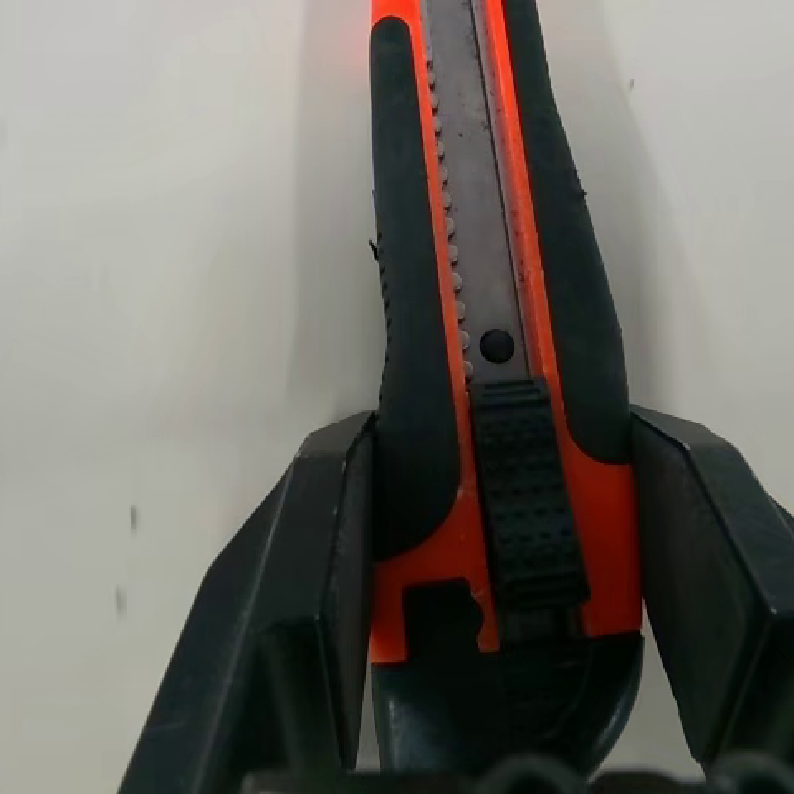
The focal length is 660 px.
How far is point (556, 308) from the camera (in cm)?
9.4
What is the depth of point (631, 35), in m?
0.123
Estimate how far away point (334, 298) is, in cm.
10.4
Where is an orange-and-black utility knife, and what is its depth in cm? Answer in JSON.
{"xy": [505, 612], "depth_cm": 8.3}
